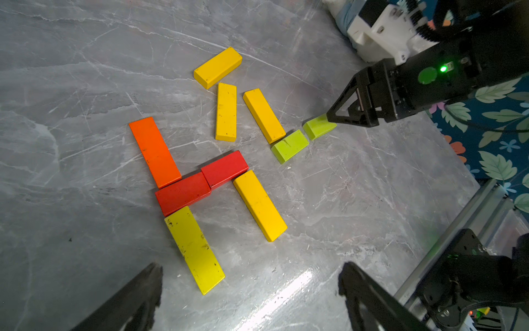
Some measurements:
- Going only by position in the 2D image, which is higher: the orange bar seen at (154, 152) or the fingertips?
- In the 2D image, the orange bar seen at (154, 152) appears higher than the fingertips.
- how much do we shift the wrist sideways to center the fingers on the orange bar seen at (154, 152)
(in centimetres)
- From here, 12.6 cm left.
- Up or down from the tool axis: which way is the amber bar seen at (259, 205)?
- The gripper should go down.
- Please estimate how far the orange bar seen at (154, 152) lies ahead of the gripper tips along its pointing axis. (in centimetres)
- Looks like 15.2 cm.
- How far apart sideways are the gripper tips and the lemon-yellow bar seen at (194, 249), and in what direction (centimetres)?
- Looks like 6.9 cm left.
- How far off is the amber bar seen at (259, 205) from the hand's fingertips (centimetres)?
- 15.3 cm away.
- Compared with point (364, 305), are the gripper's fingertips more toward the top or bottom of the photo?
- The gripper's fingertips are closer to the top edge than point (364, 305).
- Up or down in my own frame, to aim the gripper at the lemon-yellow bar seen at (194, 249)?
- You'd move down.
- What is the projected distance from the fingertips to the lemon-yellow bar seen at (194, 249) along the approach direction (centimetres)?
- Roughly 8.5 cm ahead of the tips.
